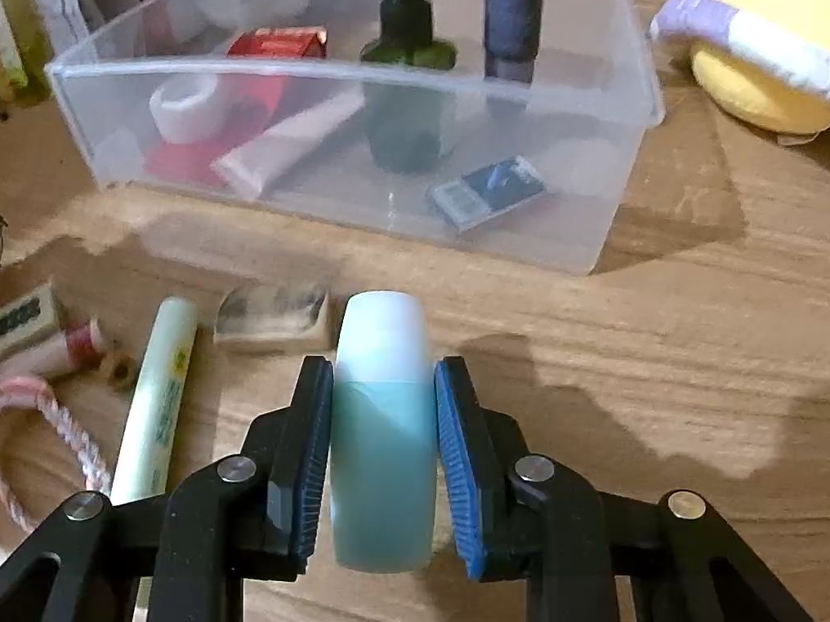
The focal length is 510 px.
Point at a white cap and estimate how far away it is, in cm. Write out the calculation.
Pixel: (385, 332)
Endpoints: (339, 337), (426, 337)
Size in the image = 426 − 339 = 87 px
Actual size ≈ 2.1 cm
Depth = focal length × actual size / size in the image = 510 × 2.1 / 87 = 12.3 cm
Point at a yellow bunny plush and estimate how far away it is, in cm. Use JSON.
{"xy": [765, 26], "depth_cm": 17.2}
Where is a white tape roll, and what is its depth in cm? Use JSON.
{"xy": [189, 107], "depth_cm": 18.9}
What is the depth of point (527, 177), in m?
0.16
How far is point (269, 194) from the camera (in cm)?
21.4
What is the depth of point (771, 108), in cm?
20.6
